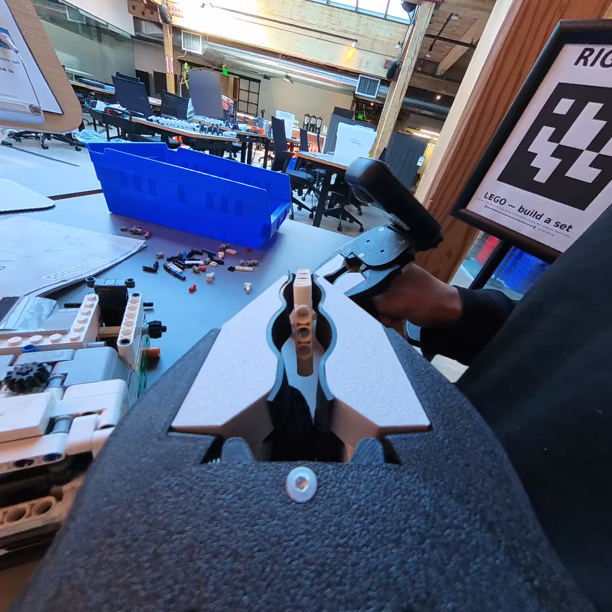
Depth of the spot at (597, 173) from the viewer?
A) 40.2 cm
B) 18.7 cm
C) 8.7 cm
A) 40.2 cm
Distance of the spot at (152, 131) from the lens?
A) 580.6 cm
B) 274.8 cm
B) 274.8 cm
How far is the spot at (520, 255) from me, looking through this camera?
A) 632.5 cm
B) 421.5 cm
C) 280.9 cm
C) 280.9 cm
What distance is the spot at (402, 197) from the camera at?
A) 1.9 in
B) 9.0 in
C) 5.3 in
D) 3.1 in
B) 9.0 in
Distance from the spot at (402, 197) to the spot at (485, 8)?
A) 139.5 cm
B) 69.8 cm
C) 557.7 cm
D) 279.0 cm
C) 557.7 cm
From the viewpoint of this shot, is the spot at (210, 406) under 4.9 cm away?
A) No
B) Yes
A) No
